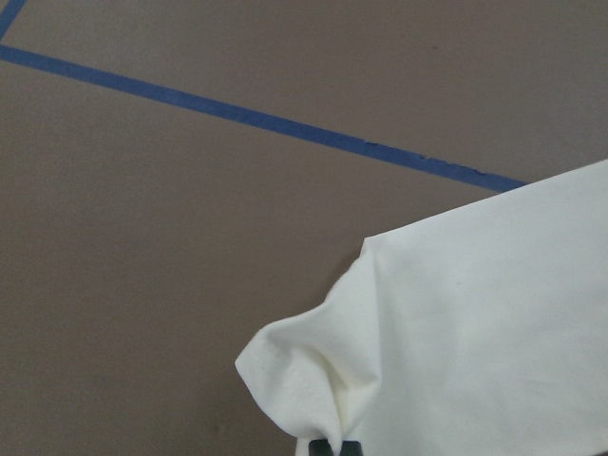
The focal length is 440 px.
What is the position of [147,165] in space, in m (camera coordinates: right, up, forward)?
(-0.091, 0.038, 0.258)

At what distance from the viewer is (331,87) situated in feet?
0.91

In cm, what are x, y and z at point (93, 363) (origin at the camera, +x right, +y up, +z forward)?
(-10.6, -6.7, 22.3)

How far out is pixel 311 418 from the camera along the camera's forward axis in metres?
0.17

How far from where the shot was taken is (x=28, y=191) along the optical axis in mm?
252

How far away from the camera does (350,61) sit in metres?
0.28

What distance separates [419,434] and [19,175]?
25.9cm

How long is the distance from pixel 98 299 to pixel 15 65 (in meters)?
0.17

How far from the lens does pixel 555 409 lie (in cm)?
21.2

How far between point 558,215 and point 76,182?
0.898 ft

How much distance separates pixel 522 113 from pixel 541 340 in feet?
0.45

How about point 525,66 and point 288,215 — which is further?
point 525,66

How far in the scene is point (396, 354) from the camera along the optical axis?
0.716 ft

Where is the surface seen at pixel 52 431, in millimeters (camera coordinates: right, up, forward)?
(-122, -97, 213)

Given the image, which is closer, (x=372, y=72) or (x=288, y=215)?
(x=288, y=215)

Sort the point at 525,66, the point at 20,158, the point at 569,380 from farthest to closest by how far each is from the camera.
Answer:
the point at 525,66 > the point at 20,158 > the point at 569,380

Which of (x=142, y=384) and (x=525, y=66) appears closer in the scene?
(x=142, y=384)

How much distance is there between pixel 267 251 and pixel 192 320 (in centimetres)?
5.3

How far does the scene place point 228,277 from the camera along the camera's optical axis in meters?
0.24

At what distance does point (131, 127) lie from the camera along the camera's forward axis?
0.27 m

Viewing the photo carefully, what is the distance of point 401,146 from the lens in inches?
10.40

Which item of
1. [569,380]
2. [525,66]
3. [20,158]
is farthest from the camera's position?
[525,66]

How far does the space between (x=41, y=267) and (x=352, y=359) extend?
0.17 meters
